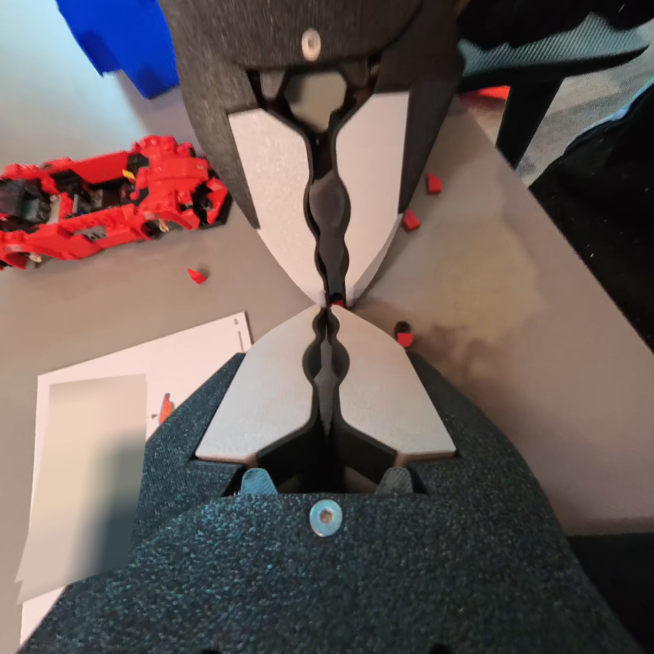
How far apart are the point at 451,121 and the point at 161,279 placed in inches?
9.28

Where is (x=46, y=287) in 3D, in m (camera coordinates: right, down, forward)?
(-0.191, -0.027, 0.187)

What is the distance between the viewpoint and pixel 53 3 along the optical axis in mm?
320

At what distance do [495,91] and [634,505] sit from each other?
1.538 m

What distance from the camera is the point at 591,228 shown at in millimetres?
193

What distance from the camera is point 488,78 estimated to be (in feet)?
0.897

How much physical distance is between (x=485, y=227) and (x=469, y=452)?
15.6cm

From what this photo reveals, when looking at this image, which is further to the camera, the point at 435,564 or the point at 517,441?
the point at 517,441

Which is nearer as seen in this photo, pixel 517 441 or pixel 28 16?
pixel 517 441

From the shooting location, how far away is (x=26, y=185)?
0.185 meters

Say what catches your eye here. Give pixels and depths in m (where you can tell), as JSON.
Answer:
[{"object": "red Lego car", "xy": [106, 205]}, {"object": "chair", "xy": [530, 53], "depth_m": 0.266}, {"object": "grey table", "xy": [478, 283], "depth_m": 0.160}, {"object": "blue bin", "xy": [124, 42], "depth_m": 0.207}, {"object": "instruction sheet", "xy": [177, 354], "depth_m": 0.162}]

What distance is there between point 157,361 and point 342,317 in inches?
4.67

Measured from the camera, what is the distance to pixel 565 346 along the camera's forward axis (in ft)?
0.470

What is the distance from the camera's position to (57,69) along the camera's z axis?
0.900 ft

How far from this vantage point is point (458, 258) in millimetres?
166

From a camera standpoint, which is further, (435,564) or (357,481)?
(357,481)

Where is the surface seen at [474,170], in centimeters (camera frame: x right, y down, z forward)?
(10.0, -10.6, 18.6)

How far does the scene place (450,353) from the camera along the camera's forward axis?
14.8 centimetres
